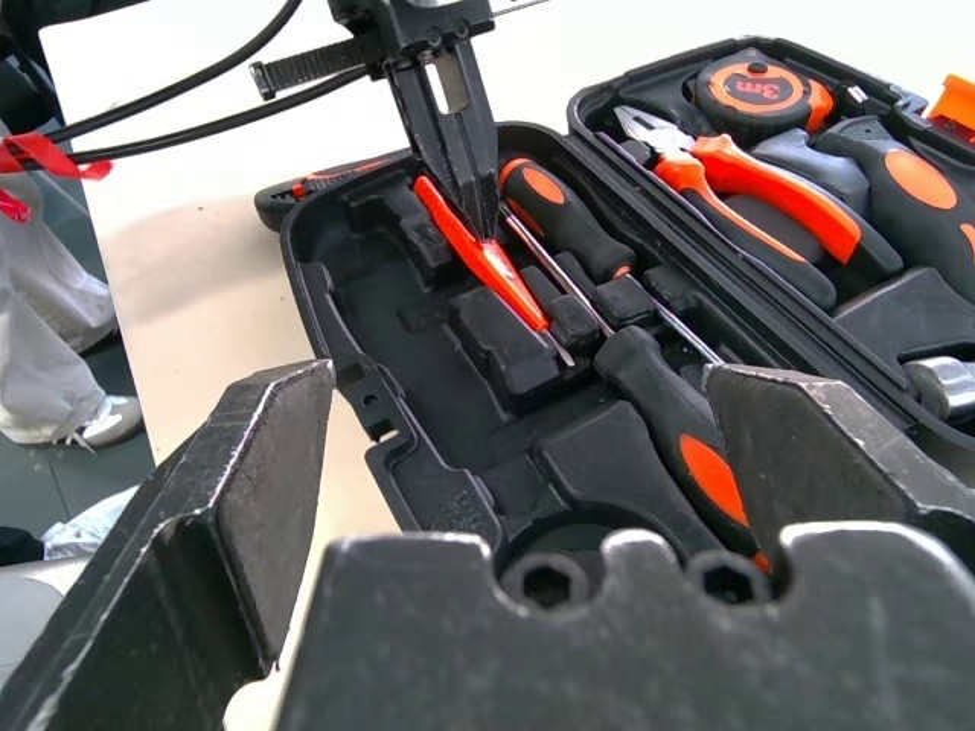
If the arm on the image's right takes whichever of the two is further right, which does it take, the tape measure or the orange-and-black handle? the tape measure
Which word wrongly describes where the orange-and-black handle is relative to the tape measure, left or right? right
